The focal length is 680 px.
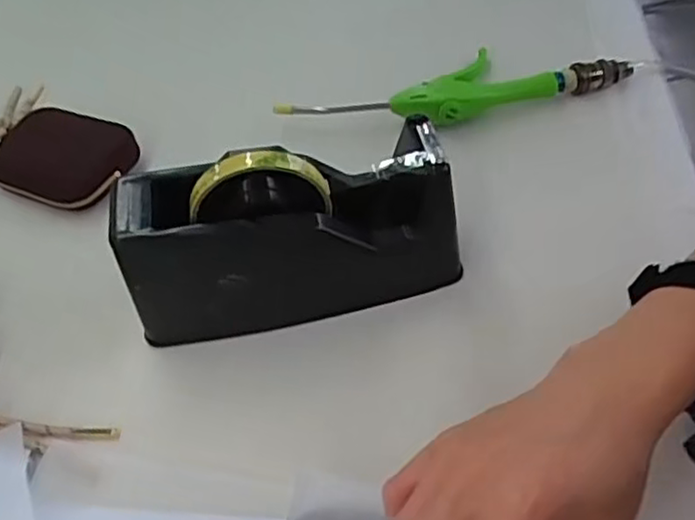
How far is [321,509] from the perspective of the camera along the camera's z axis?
0.325 metres

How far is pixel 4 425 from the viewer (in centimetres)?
38.8

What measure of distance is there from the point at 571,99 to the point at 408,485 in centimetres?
36.9

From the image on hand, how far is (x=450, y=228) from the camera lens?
409mm

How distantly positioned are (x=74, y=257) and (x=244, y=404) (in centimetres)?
18.4

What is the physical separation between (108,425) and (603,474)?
0.273m

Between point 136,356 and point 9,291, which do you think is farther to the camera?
point 9,291

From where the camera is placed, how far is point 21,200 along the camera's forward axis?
0.510 metres

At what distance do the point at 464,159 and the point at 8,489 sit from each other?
1.194 ft

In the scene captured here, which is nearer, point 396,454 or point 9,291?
point 396,454

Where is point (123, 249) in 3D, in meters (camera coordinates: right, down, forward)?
(-0.123, -0.005, 0.370)

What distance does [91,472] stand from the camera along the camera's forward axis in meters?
0.375

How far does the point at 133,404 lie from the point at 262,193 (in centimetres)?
14.7

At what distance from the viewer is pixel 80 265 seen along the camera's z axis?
479 millimetres

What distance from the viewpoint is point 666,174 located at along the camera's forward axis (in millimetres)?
521

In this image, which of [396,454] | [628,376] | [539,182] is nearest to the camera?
[628,376]

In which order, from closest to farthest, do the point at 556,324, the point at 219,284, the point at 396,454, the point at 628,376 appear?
the point at 628,376 < the point at 396,454 < the point at 219,284 < the point at 556,324

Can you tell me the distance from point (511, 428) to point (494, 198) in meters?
0.266

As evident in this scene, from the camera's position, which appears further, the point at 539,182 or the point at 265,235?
the point at 539,182

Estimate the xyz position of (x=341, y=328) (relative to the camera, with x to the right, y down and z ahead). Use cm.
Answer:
(-0.4, 4.3, 42.6)

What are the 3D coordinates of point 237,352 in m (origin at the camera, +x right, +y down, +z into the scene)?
(-0.067, 0.057, 0.417)

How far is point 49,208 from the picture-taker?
1.661 ft

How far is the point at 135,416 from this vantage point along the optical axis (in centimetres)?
39.5
